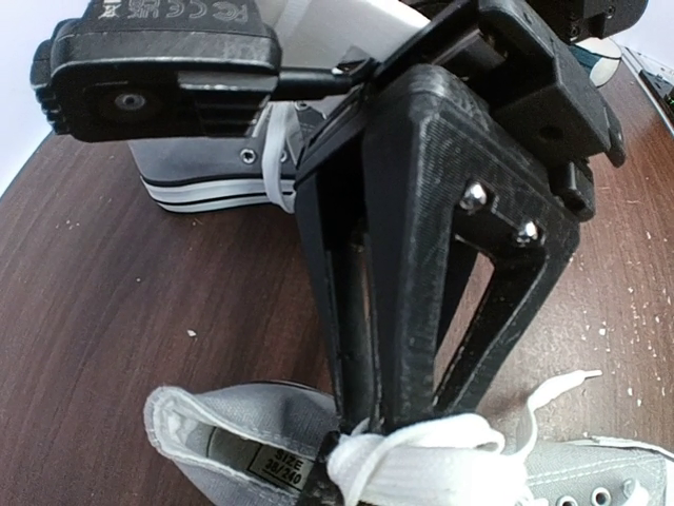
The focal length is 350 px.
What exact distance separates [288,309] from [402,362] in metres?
0.12

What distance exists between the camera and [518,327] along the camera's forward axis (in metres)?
0.08

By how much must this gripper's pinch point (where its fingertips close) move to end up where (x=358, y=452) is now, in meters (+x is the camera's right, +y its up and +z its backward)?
(0.001, 0.014, 0.027)

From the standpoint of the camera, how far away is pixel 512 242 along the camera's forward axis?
0.269 feet

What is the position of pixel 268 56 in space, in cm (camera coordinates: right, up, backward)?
(-1.6, 4.1, -6.2)

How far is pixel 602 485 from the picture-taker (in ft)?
0.31

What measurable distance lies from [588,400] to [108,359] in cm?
26.3

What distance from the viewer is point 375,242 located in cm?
7.4

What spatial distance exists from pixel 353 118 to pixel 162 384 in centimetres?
15.5

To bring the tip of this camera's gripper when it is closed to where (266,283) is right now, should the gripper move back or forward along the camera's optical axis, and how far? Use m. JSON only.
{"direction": "forward", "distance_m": 0.095}

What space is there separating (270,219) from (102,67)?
16.0 cm

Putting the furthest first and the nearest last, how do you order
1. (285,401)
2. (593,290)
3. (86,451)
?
(593,290) > (86,451) > (285,401)

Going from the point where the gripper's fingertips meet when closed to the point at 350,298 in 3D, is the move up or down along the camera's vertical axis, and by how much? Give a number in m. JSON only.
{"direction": "up", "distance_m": 0.043}

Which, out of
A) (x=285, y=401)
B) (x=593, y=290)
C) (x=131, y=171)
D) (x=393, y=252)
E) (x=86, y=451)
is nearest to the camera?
(x=393, y=252)

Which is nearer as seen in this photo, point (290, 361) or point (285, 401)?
point (285, 401)

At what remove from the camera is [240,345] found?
0.17 metres

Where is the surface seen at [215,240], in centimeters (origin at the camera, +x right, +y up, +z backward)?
(-7.8, 1.4, -20.2)

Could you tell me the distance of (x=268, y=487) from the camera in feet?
0.29

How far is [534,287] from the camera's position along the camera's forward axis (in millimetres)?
83

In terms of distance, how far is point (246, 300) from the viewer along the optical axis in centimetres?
18.3

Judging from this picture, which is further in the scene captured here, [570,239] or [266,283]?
[266,283]

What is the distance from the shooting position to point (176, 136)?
0.08m

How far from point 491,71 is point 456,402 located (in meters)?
0.08

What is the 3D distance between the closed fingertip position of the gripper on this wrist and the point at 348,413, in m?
0.01

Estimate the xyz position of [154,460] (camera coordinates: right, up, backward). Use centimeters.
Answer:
(-9.4, -9.6, -13.8)

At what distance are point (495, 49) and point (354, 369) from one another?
0.09 m

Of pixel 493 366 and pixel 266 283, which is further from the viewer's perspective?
pixel 266 283
